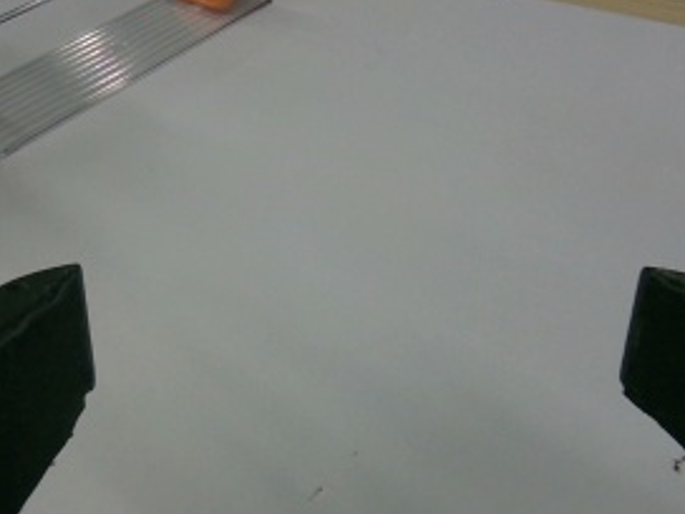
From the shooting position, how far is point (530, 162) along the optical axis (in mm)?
293

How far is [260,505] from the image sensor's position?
0.185 meters

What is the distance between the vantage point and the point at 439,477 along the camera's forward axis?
7.47 inches

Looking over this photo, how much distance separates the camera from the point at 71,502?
18.7 cm

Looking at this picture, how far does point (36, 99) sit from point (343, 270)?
26.0 centimetres

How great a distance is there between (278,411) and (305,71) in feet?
0.794

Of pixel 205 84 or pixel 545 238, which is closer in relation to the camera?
pixel 545 238

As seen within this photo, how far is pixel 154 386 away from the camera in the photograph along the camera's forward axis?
8.49 inches

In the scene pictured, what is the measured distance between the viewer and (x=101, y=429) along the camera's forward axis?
20.4 centimetres

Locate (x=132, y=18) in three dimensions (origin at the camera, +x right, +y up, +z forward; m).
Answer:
(-0.170, 0.193, 0.428)

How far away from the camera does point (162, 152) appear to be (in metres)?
0.315

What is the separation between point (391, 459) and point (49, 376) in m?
0.147

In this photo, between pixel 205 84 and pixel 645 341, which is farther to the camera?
pixel 205 84

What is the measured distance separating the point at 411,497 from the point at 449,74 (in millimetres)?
262

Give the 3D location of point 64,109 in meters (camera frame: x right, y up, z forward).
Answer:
(-0.184, 0.098, 0.348)

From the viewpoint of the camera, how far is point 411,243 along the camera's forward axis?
0.853 ft

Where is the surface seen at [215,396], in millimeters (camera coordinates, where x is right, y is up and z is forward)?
(-50, -55, 212)

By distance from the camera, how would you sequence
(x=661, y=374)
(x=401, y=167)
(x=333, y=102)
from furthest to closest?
(x=333, y=102) > (x=401, y=167) > (x=661, y=374)

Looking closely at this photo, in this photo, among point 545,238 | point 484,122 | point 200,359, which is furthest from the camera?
point 484,122

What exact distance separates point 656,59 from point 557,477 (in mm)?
282

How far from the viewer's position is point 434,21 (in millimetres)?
399

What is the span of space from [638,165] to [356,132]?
148mm
